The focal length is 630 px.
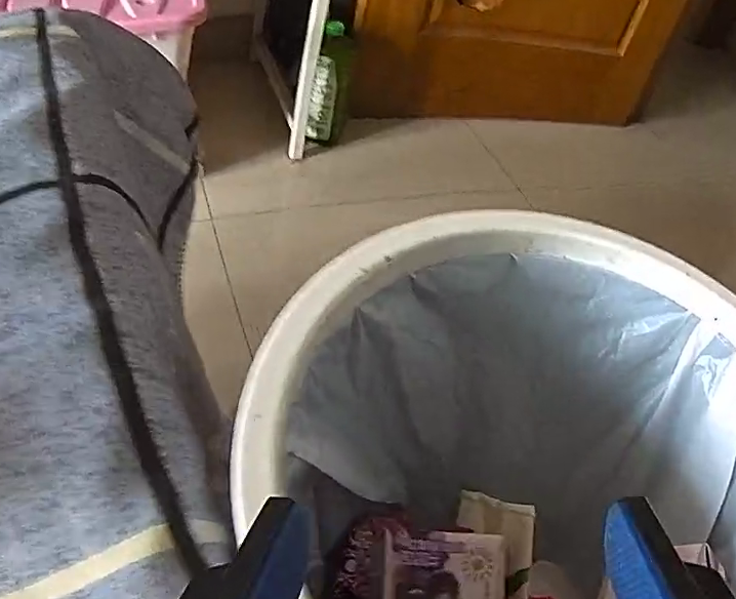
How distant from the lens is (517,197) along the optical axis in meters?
1.177

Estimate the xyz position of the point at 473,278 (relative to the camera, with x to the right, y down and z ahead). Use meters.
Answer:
(0.043, -0.009, 0.257)

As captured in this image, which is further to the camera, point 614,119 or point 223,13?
point 614,119

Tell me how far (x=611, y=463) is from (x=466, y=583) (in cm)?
10.3

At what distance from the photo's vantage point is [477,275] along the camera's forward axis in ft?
0.842

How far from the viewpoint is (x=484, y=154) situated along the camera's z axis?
1.255 meters

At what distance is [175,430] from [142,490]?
24 millimetres

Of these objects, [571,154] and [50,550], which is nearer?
[50,550]

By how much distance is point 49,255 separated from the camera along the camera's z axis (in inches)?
7.87

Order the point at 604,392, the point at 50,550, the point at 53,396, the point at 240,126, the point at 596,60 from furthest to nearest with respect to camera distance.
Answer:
the point at 596,60
the point at 240,126
the point at 604,392
the point at 53,396
the point at 50,550

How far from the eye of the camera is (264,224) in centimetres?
100.1

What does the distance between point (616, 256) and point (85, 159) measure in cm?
23.4

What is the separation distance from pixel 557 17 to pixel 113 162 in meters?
1.186

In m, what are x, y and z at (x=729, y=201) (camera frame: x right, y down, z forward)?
(0.898, -0.263, 1.388)

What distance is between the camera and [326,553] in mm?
240

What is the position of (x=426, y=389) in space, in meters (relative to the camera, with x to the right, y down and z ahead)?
(0.025, 0.039, 0.273)

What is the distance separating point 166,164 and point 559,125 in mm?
1220

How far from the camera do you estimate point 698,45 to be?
2299mm

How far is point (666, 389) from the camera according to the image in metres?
0.269

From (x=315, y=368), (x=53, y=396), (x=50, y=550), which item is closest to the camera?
(x=50, y=550)

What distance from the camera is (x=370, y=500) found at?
27.0 centimetres

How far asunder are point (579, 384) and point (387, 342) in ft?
0.335
